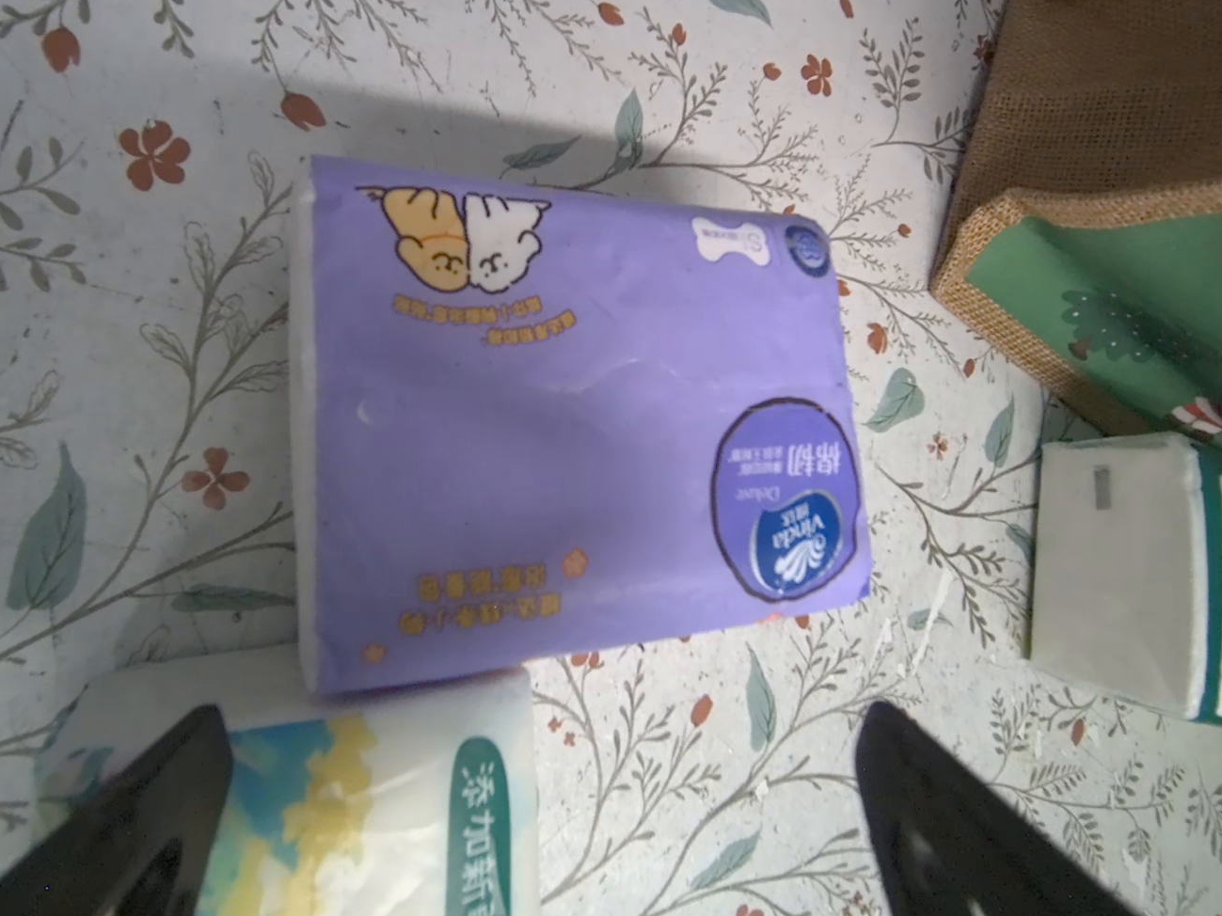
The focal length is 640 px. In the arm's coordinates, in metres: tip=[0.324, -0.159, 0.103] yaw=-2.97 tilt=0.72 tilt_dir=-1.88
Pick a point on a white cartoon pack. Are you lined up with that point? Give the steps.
White cartoon pack: pixel (360, 820)
Spot straight below the gripper: (479, 677)
Error right in the picture: about -0.022 m
Error up in the picture: about -0.020 m
Picture right, in the arm's axes = (cos(yaw), sin(yaw)) = (cos(-2.97), sin(-2.97)) = (-0.985, -0.171)
Picture up, in the arm's axes = (-sin(yaw), cos(yaw)) = (0.171, -0.985)
Move = error right * picture right + error up * picture up = -0.022 * (-0.985, -0.171) + (-0.020) * (0.171, -0.985) = (0.018, 0.023) m
Target = tip + move = (0.324, -0.159) + (0.018, 0.023) = (0.342, -0.136) m
Length of the move = sqrt(0.018^2 + 0.023^2) = 0.029 m
Lined up (within 0.02 m)? 0.029 >= 0.02, so no
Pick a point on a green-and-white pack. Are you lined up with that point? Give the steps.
Green-and-white pack: pixel (1201, 586)
Spot straight below the gripper: (479, 677)
Error right in the picture: about 0.255 m
Error up in the picture: about 0.002 m
Picture right, in the arm's axes = (cos(yaw), sin(yaw)) = (cos(-2.97), sin(-2.97)) = (-0.985, -0.171)
Picture up, in the arm's axes = (-sin(yaw), cos(yaw)) = (0.171, -0.985)
Move = error right * picture right + error up * picture up = 0.255 * (-0.985, -0.171) + 0.002 * (0.171, -0.985) = (-0.251, -0.046) m
Target = tip + move = (0.324, -0.159) + (-0.251, -0.046) = (0.073, -0.205) m
Length of the move = sqrt((-0.251)^2 + (-0.046)^2) = 0.255 m
Lined up (within 0.02 m)? 0.255 >= 0.02, so no
